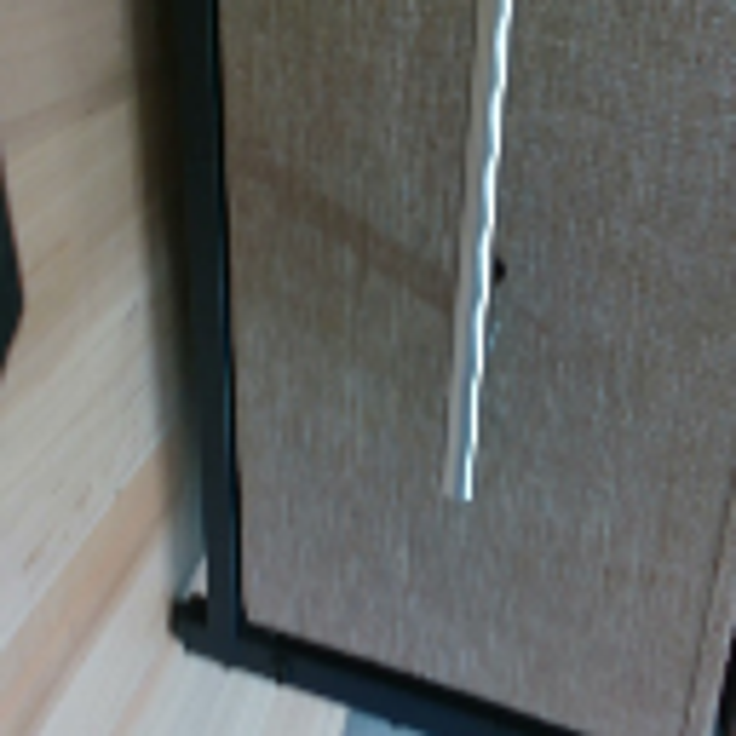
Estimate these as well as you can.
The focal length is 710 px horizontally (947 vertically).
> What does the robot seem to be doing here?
It may be about to pull the silver bar to open the panel, but the photo doesn't show this for certain.
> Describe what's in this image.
A blurry close-up shows a brownish-grey, fabric-textured panel with a long silver bar on it, edged by a black frame, with light wood-grain surfaces beside it.
> Tell me if the point at (618,434) is beyond 0.6 m from the camera. Yes or no?
no
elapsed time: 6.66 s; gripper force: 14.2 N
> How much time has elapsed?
The elapsed time is 6.66 s.
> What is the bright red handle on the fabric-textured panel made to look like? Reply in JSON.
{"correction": "The handle is not red; it is silver and looks like shiny metal."}
